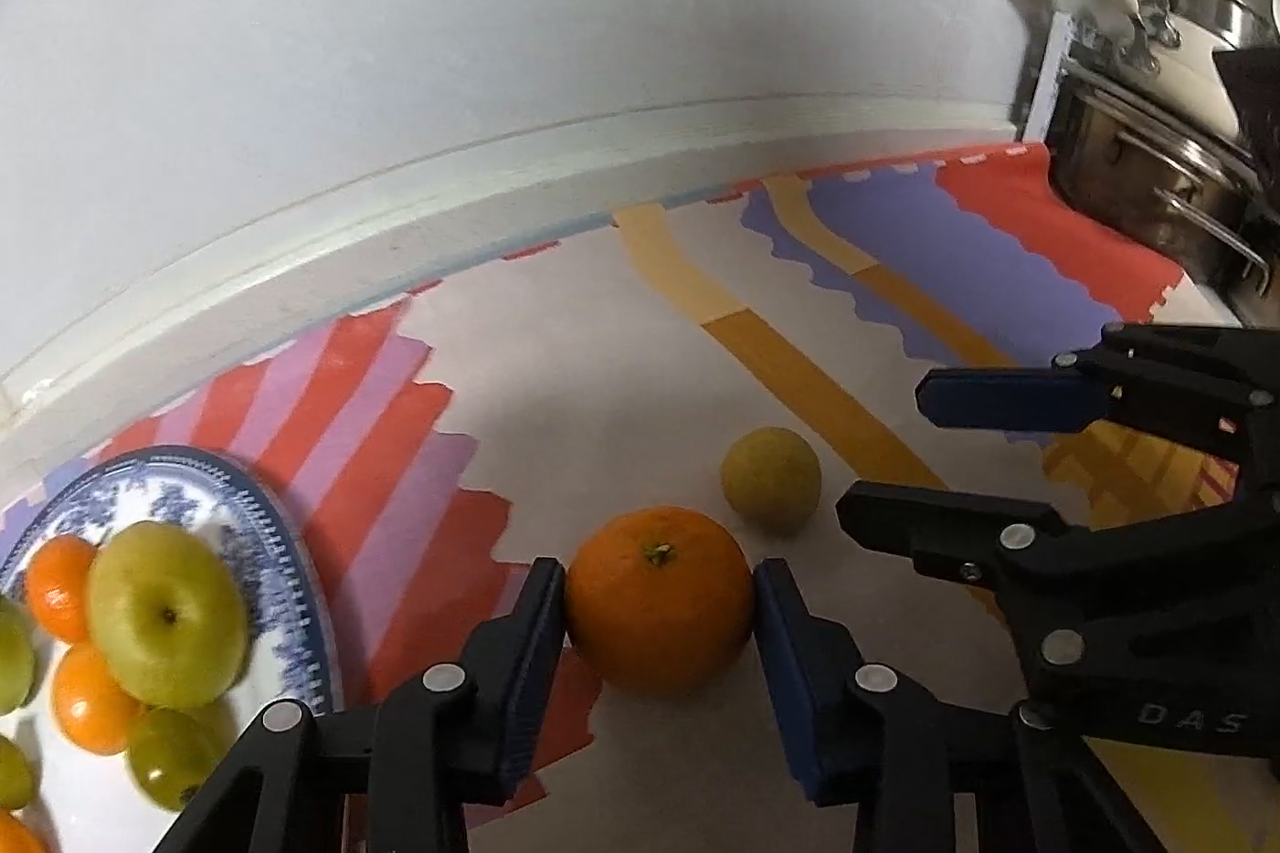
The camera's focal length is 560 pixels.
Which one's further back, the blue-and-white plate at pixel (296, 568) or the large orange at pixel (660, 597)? the blue-and-white plate
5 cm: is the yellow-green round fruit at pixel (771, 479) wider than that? no
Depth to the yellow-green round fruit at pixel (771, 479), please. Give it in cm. roughly 14.3 cm
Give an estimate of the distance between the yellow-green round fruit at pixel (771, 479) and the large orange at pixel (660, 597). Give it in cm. roughly 5.3 cm
